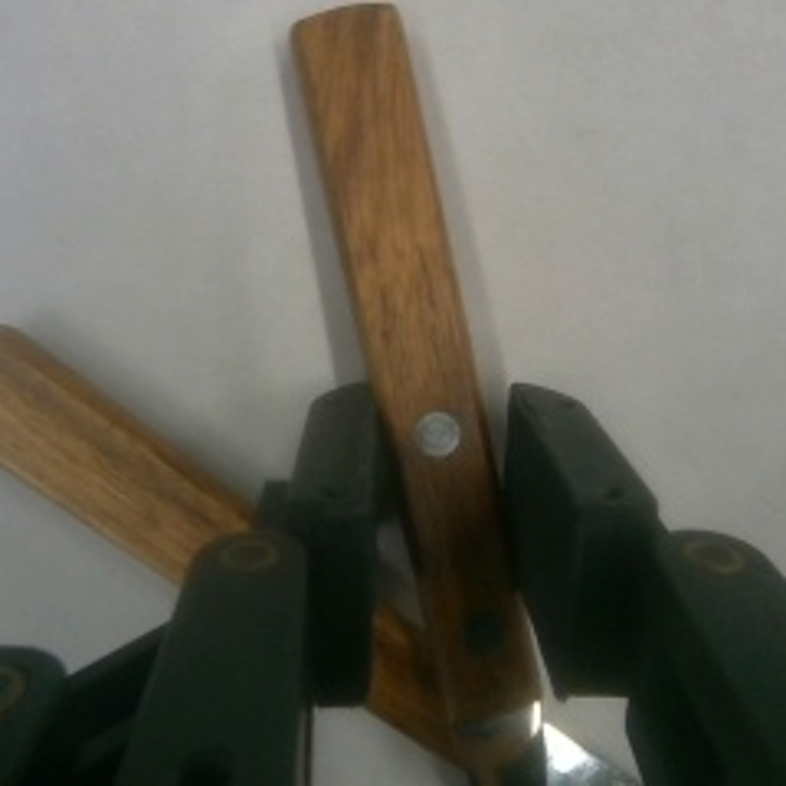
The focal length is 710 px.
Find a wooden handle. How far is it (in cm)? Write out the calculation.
Position in the image: (348, 40)
Endpoints: (374, 391), (473, 369)
Apparent span = √((473 − 374)² + (391 − 369)²) = 101 px
Physical span ≈ 1.2 cm
Depth = focal length × physical span / apparent span = 710 × 1.2 / 101 = 8.4 cm
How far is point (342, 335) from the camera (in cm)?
10.9
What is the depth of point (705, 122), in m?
0.11
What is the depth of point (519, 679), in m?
0.08
